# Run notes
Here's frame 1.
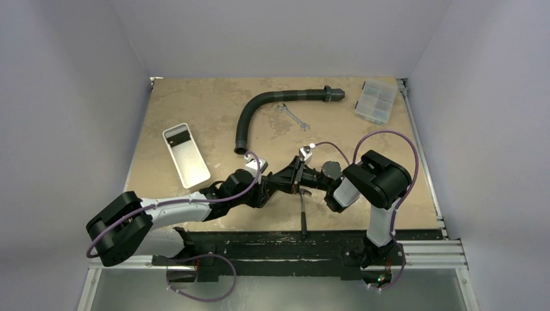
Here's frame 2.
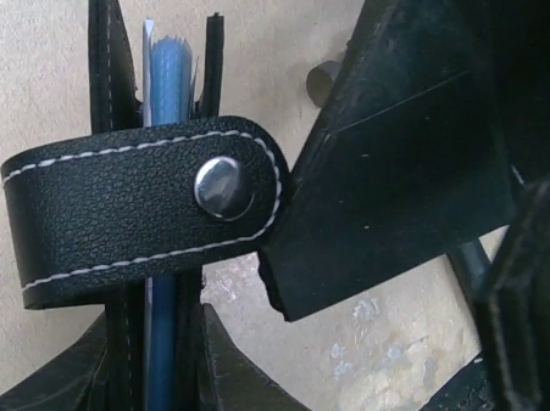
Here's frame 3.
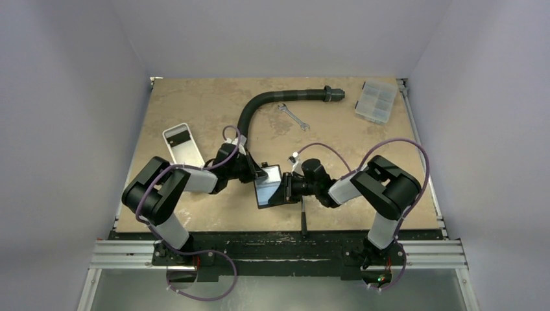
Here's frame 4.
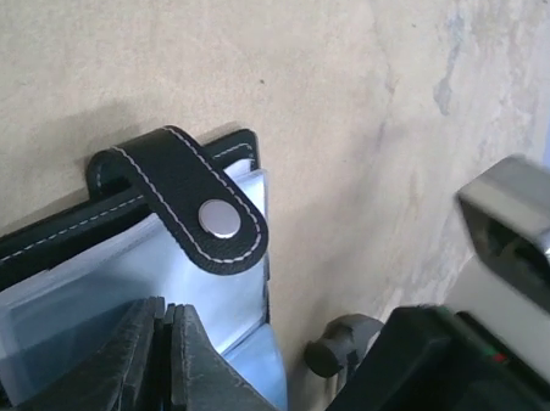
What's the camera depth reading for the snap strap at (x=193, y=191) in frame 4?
11 cm
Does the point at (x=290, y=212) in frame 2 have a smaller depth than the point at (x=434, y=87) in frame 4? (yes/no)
yes
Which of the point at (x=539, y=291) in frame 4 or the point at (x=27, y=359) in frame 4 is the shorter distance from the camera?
the point at (x=27, y=359) in frame 4
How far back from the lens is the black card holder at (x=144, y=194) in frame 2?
8 cm
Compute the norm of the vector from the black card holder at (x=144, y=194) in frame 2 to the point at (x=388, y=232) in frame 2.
4 cm
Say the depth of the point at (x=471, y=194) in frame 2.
11 cm
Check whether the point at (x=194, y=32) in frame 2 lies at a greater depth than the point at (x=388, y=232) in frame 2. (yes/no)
yes
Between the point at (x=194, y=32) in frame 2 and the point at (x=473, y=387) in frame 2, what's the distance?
19 cm
